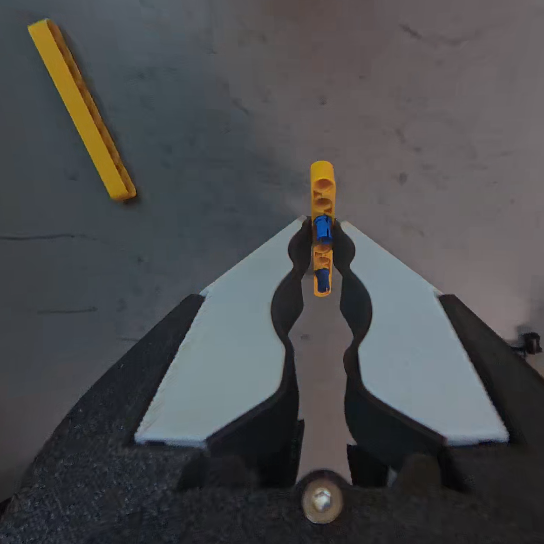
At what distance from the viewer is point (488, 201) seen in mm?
150

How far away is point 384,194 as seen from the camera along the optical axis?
15.8 centimetres

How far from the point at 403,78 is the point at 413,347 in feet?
0.383

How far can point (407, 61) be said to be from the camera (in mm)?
139

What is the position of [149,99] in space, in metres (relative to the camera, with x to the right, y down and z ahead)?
(-0.048, -0.072, 0.163)

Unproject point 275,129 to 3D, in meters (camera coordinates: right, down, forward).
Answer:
(0.004, -0.060, 0.157)

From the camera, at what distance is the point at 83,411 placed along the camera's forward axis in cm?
7.4

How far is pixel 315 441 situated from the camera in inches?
8.11

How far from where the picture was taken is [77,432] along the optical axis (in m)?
0.071

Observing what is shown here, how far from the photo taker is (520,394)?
65mm

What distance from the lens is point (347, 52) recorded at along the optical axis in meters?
0.143

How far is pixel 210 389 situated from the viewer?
7.5 centimetres

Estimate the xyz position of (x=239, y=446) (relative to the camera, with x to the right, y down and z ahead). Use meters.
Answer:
(-0.005, 0.030, 0.069)

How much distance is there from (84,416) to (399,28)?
0.159m
